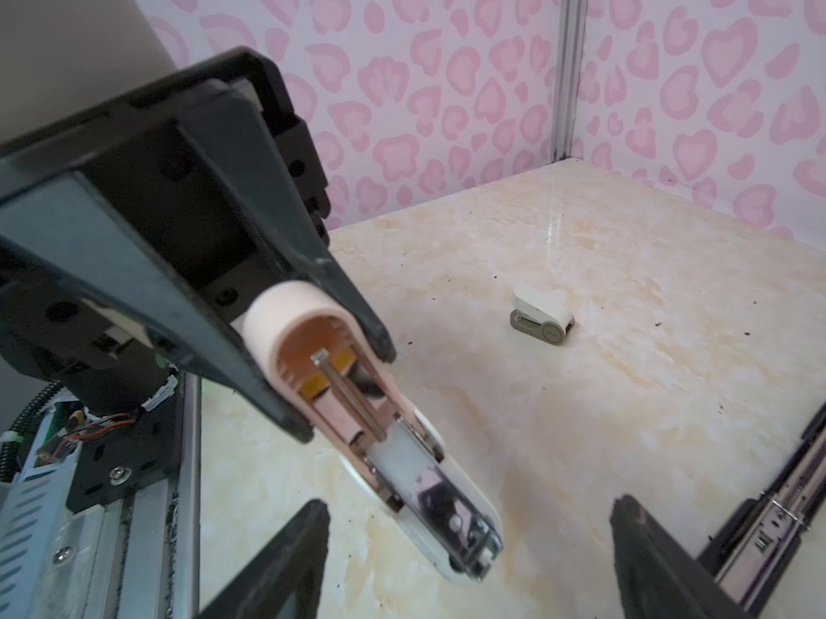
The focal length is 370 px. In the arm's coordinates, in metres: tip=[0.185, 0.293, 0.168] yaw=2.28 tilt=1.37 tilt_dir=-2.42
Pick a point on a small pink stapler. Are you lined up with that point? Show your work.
Small pink stapler: pixel (342, 400)
Spot straight below the gripper: (471, 571)
Offset right in the image ≈ -0.032 m
Offset up in the image ≈ 0.023 m
Image right, in the arm's axes = (cos(yaw), sin(yaw)) = (cos(2.28), sin(2.28)) = (-0.651, 0.759)
Image up, in the arm's axes = (-sin(yaw), cos(yaw)) = (-0.759, -0.651)
Move = offset right × image right + offset up × image up = -0.032 × (-0.651, 0.759) + 0.023 × (-0.759, -0.651) = (0.003, -0.039) m
Target = tip + move = (0.185, 0.293) + (0.003, -0.039) = (0.188, 0.254) m
Length of the move = √(0.003² + (-0.039)²) = 0.039 m
Lined up (within 0.02 m)? 0.039 ≥ 0.02, so no
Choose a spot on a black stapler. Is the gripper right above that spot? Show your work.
Black stapler: pixel (796, 489)
Spot straight below the gripper: (471, 571)
Offset right in the image ≈ 0.200 m
Offset up in the image ≈ 0.070 m
Image right, in the arm's axes = (cos(yaw), sin(yaw)) = (cos(2.28), sin(2.28)) = (-0.651, 0.759)
Image up, in the arm's axes = (-sin(yaw), cos(yaw)) = (-0.759, -0.651)
Move = offset right × image right + offset up × image up = 0.200 × (-0.651, 0.759) + 0.070 × (-0.759, -0.651) = (-0.183, 0.106) m
Target = tip + move = (0.185, 0.293) + (-0.183, 0.106) = (0.002, 0.399) m
Length of the move = √((-0.183)² + 0.106²) = 0.211 m
Lined up (within 0.02 m)? 0.211 ≥ 0.02, so no
